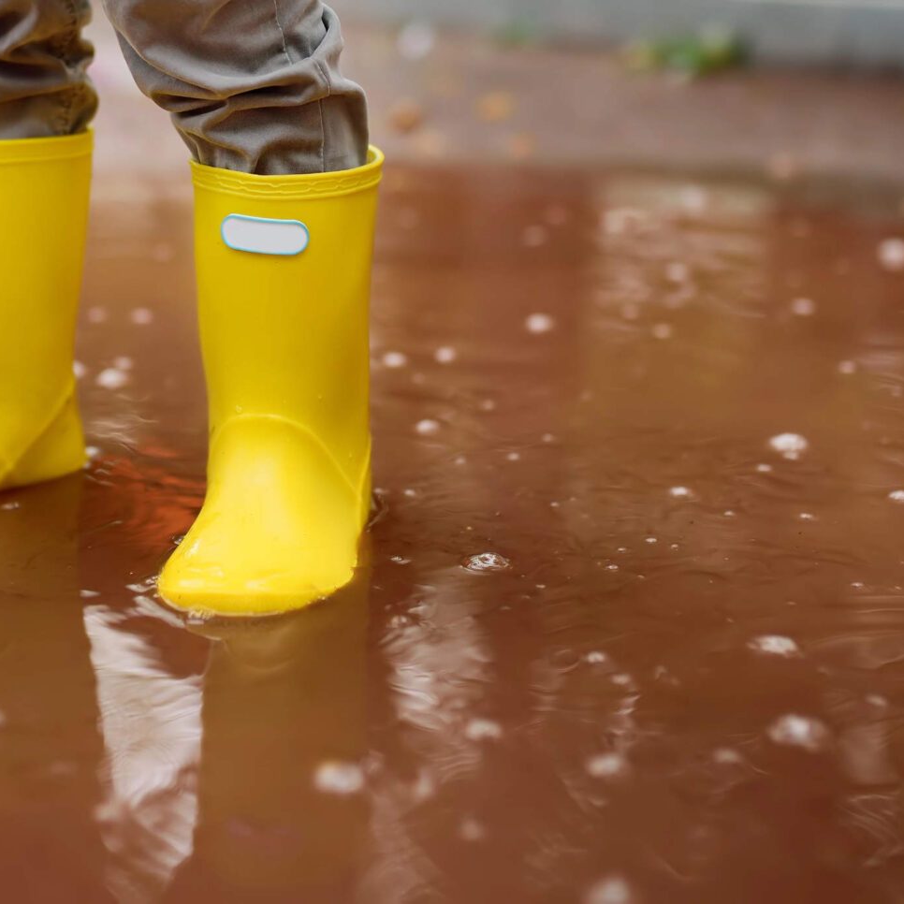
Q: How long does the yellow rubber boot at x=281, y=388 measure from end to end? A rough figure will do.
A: ~9 inches
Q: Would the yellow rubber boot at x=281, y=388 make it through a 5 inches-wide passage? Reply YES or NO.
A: YES
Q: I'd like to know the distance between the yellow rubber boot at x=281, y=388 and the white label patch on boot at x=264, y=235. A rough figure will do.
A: ~3 inches
